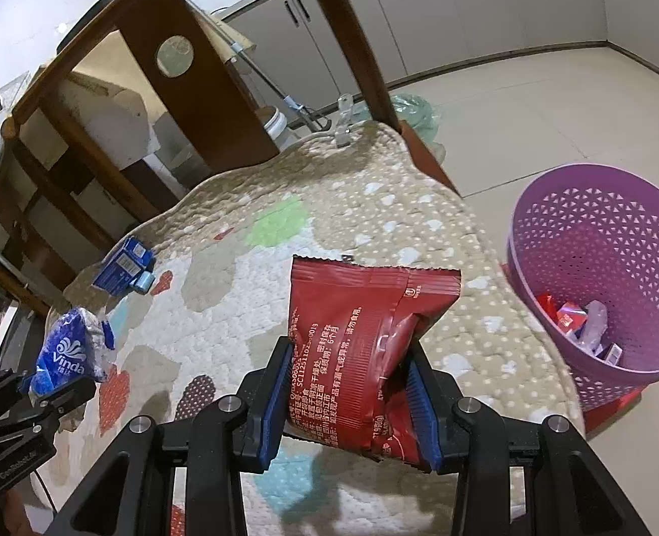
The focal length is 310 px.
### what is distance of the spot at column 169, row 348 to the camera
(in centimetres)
29.3 cm.

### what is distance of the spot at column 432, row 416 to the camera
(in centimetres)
7.0 cm.

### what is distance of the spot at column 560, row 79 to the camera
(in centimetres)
94.2 cm.

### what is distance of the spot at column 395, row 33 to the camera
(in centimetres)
115.6 cm.

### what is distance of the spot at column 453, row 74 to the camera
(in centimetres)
127.6 cm.

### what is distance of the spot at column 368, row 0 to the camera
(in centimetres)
101.8 cm.

